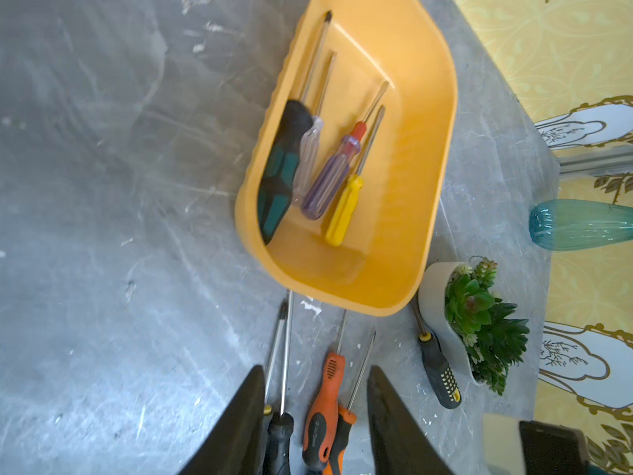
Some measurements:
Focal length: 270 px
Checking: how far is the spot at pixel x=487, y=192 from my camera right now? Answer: 17.1 inches
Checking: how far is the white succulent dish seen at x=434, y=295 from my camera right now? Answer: 12.1 inches
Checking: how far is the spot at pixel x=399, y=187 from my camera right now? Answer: 10.8 inches
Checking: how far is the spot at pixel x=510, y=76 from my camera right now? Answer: 19.7 inches
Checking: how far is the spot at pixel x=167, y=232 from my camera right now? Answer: 7.0 inches
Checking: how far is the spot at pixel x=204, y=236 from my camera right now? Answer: 7.5 inches
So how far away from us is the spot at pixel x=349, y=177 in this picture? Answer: 10.4 inches
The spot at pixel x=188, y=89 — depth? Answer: 7.2 inches
